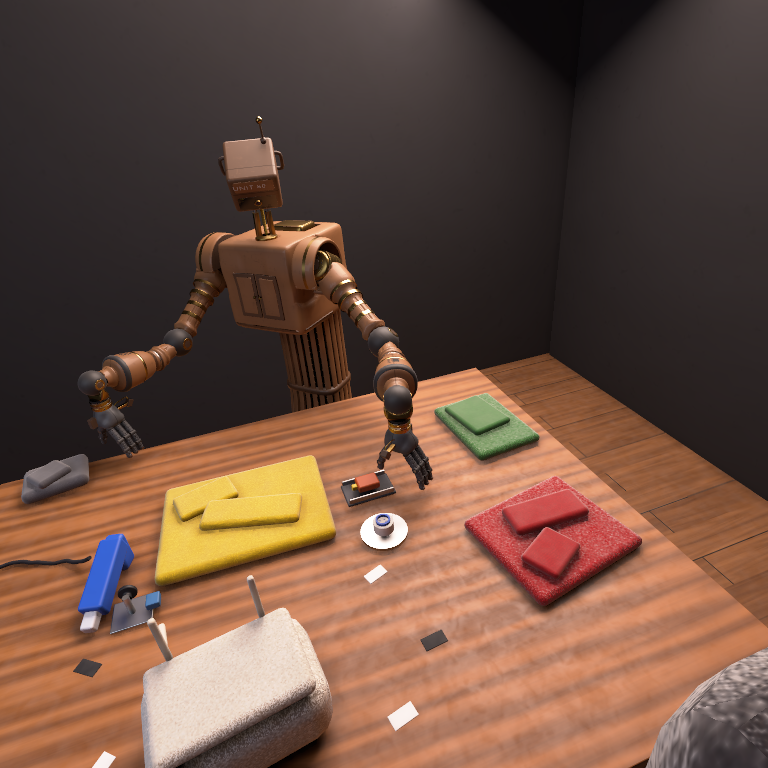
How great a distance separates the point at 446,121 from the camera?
2.629 metres

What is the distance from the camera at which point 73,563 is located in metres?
1.251

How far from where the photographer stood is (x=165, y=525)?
130.8cm

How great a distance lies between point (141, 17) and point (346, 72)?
34.67 inches

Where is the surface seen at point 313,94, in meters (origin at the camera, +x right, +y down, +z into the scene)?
(-0.336, -1.378, 2.372)

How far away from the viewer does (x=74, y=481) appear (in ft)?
4.940

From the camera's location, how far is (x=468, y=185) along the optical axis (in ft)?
9.280

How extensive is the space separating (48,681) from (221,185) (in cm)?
211.2

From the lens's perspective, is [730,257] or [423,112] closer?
[730,257]

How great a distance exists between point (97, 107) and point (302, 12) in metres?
0.985

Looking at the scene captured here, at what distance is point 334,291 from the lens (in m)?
1.627

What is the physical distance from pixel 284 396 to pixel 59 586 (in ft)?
6.247

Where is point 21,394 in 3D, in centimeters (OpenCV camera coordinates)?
(-185.9, 5.4, 255.5)

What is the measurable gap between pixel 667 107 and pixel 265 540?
98.04 inches

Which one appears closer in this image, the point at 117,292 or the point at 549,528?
the point at 549,528

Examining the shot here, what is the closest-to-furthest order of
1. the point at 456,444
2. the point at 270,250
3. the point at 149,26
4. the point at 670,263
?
the point at 456,444 < the point at 270,250 < the point at 149,26 < the point at 670,263

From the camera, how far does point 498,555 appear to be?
115.3cm

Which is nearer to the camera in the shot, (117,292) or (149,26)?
(149,26)

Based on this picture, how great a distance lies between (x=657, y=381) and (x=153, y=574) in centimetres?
255.0

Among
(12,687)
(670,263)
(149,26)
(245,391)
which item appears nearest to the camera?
(12,687)

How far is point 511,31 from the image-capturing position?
2.532 metres

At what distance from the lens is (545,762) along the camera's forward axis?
818mm

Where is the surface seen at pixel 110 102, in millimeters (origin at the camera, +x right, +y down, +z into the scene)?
(-1172, -1207, 2136)
